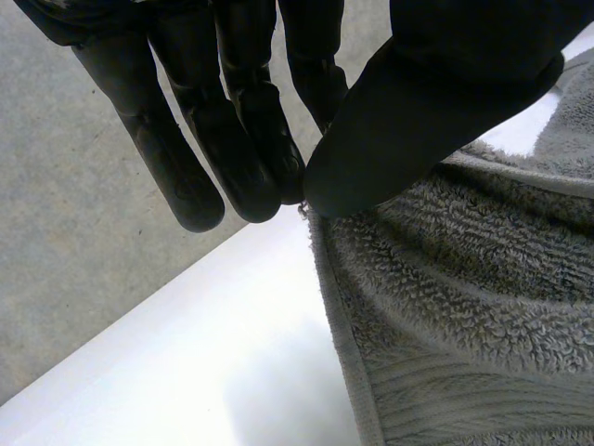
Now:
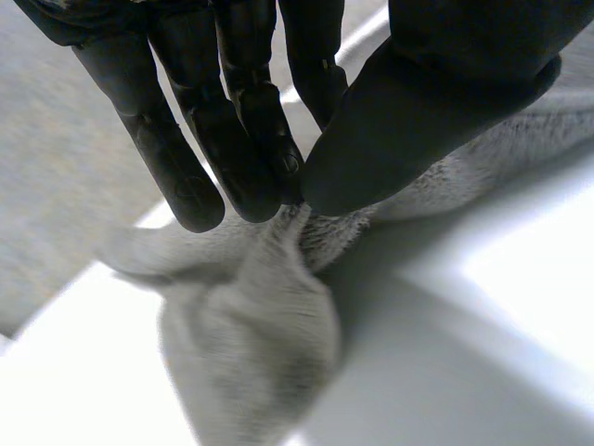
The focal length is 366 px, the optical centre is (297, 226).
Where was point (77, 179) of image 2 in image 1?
[78, 261]
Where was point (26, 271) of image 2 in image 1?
[5, 355]
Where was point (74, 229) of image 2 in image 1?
[66, 312]
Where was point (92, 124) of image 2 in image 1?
[103, 207]
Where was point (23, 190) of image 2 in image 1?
[21, 269]
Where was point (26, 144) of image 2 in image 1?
[33, 224]
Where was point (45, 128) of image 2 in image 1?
[56, 210]
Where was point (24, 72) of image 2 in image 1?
[46, 156]
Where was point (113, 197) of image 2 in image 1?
[112, 281]
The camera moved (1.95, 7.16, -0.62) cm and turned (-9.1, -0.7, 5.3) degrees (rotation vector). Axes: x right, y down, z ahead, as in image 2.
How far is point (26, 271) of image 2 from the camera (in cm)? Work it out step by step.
In image 1: (5, 355)
Lens distortion: small
Corrected for the turn = (5, 355) rotated by (9.1, 0.7, -5.3) degrees = (35, 316)
Shift in y = 316 − 271 = 45 px
Pixels from centre = 316 − 226 = 90 px
Depth = (focal length × move down − pixels from centre × move ahead) ÷ shift = (366 × 7.16 − 90 × (-0.62)) ÷ 45 = (2620.56 − (-55.8)) ÷ 45 = 2676.36 ÷ 45 = 59.5 cm
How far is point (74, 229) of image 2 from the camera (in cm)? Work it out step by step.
In image 1: (66, 312)
Lens distortion: small
Corrected for the turn = (66, 312) rotated by (9.1, 0.7, -5.3) degrees = (85, 272)
Shift in y = 272 − 229 = 43 px
Pixels from centre = 272 − 226 = 46 px
Depth = (focal length × move down − pixels from centre × move ahead) ÷ shift = (366 × 7.16 − 46 × (-0.62)) ÷ 43 = (2620.56 − (-28.52)) ÷ 43 = 2649.08 ÷ 43 = 61.6 cm
